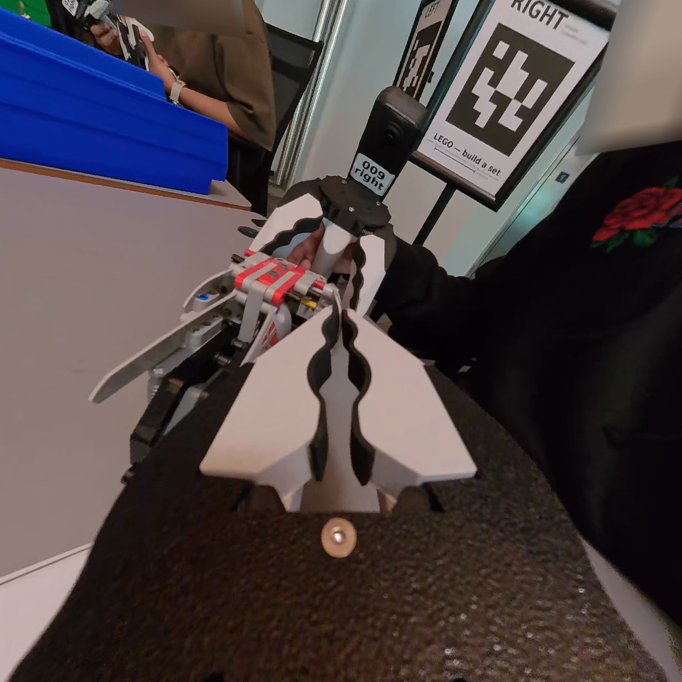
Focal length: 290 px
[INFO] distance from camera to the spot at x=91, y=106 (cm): 30.1
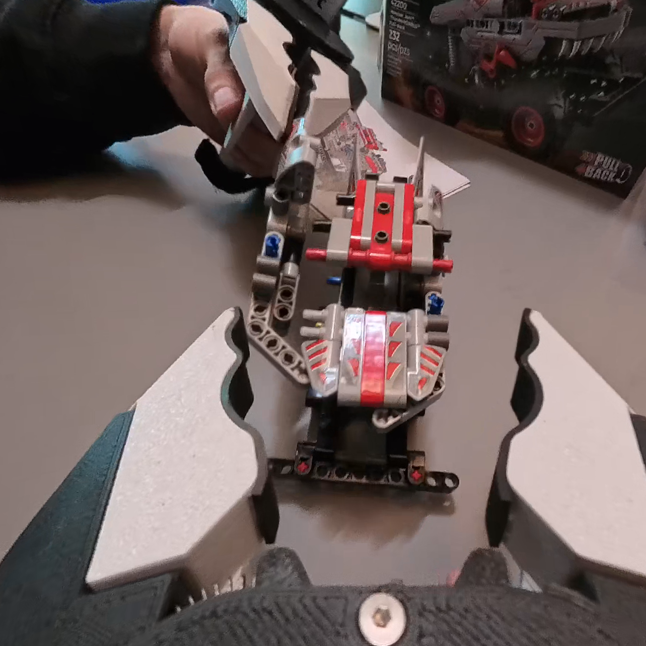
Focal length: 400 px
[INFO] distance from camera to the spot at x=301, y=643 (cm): 4.7
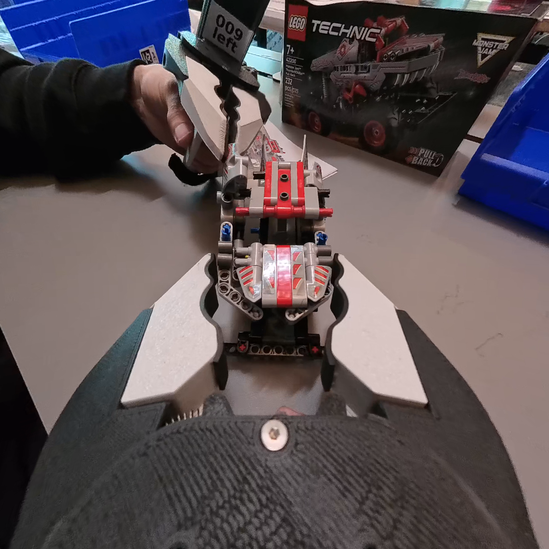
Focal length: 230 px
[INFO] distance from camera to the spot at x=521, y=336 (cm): 17.9
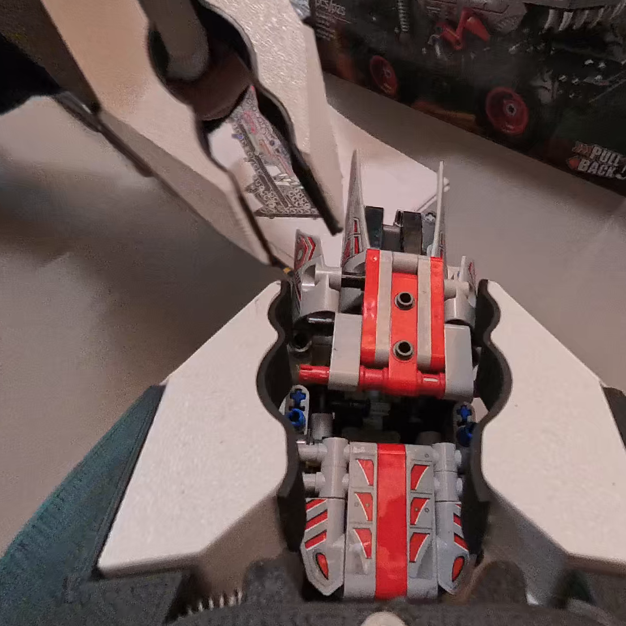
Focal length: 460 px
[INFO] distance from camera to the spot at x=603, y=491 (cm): 6.3
